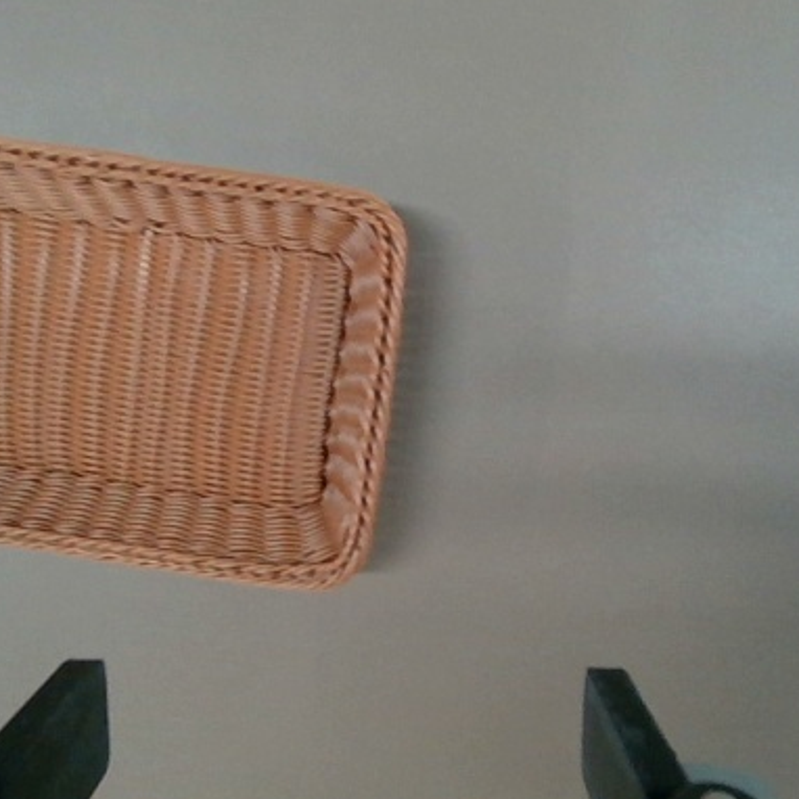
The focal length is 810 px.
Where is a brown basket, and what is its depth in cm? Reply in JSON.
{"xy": [101, 354], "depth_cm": 54.7}
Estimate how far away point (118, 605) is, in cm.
56.9
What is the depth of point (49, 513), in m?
0.524
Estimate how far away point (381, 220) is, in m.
0.478
